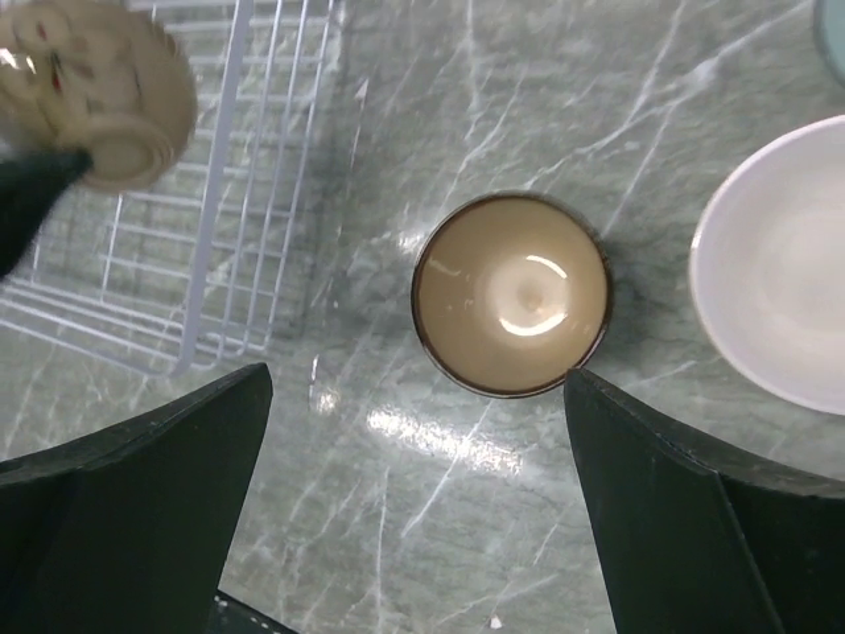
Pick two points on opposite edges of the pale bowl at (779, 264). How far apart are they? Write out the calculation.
True span ≈ 9.9 cm
Edge pixels: (766, 145), (766, 390)
Apparent span = 390 - 145 = 245 px
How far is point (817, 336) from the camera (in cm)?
24.3
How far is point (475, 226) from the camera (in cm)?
30.0
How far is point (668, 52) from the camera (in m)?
0.308
